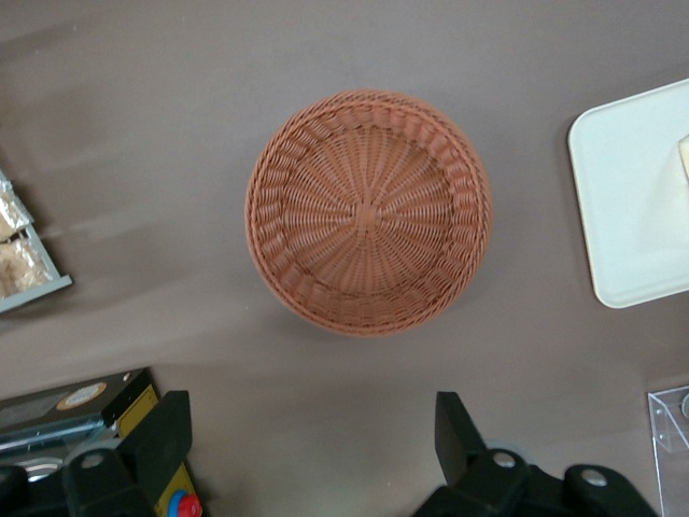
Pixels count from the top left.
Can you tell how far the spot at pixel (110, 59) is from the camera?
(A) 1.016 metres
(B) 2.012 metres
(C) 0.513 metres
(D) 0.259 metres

C

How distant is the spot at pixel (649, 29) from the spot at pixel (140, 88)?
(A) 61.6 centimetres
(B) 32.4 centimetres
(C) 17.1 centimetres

A

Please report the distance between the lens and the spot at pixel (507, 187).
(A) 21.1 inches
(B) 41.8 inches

A

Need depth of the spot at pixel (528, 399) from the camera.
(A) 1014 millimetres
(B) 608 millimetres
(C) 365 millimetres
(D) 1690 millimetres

B

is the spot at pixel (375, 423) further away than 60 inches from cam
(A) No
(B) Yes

A

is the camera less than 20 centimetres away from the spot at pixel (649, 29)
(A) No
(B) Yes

A

